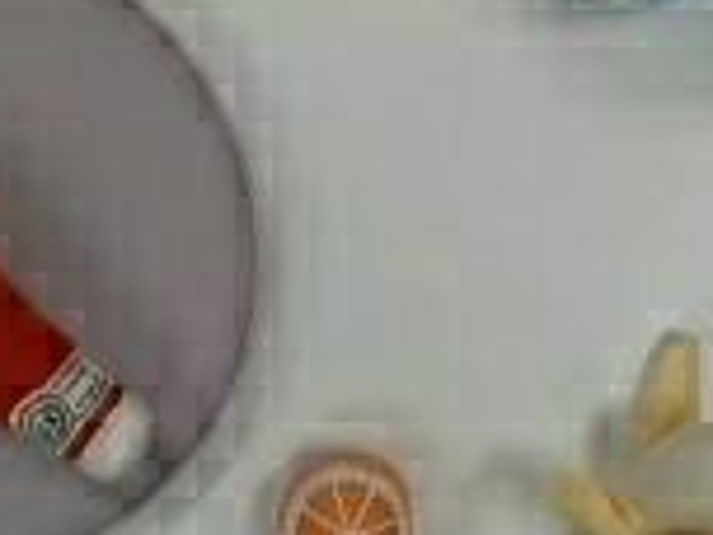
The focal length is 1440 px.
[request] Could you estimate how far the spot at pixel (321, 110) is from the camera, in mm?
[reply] 598 millimeters
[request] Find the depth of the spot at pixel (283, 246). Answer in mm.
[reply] 592 millimeters
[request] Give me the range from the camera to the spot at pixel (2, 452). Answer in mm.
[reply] 573 millimeters
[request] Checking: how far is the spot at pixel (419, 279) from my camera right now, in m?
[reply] 0.592 meters
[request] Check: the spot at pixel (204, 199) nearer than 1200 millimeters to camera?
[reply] yep
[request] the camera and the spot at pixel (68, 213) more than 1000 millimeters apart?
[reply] nope
